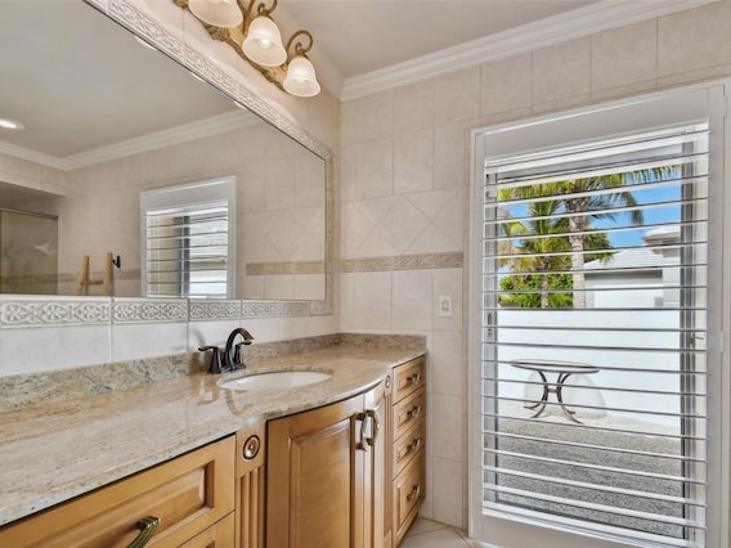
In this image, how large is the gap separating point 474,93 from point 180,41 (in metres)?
1.37

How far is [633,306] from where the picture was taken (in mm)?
1570

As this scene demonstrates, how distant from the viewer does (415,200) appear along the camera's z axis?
2043 millimetres

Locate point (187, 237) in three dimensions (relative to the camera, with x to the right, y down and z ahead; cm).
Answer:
(-65, -13, 138)

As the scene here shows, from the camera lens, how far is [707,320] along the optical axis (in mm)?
1427

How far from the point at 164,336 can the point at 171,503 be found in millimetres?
661

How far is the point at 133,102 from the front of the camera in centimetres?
119

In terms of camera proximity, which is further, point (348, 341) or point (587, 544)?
point (348, 341)

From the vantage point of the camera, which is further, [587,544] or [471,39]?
[471,39]

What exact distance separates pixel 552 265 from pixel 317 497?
4.51 feet

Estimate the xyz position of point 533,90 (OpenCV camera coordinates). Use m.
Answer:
(0.82, -0.89, 1.80)

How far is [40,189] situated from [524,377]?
1.93m

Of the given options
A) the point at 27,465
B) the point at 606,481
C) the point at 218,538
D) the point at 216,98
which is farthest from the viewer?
the point at 606,481

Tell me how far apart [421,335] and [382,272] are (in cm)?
41

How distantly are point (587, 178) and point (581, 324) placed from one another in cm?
66

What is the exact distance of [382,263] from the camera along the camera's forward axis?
212 cm

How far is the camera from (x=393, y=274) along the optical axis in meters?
2.08

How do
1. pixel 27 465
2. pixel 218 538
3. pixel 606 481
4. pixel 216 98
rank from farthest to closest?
pixel 606 481 → pixel 216 98 → pixel 218 538 → pixel 27 465

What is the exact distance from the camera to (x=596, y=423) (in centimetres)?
161

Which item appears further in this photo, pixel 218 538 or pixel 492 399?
pixel 492 399

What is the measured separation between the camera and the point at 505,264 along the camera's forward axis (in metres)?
1.81

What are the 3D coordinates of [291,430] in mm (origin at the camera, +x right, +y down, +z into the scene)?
(-188, 400, 957)

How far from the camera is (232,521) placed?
2.67ft
